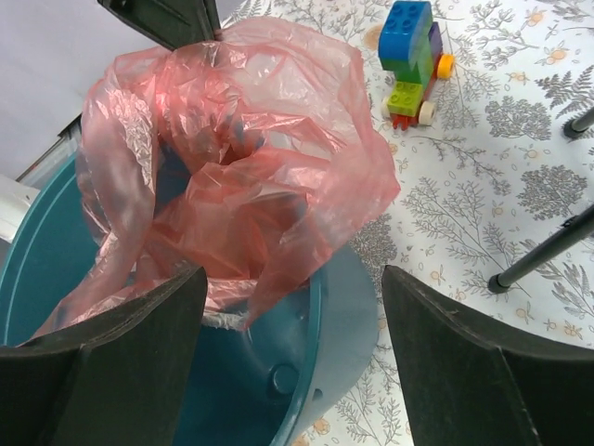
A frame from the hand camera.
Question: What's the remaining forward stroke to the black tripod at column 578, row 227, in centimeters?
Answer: 6.7 cm

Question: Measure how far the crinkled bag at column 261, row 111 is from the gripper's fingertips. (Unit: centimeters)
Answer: 9.6 cm

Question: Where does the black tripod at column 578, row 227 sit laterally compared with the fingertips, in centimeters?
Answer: right 18.0 cm

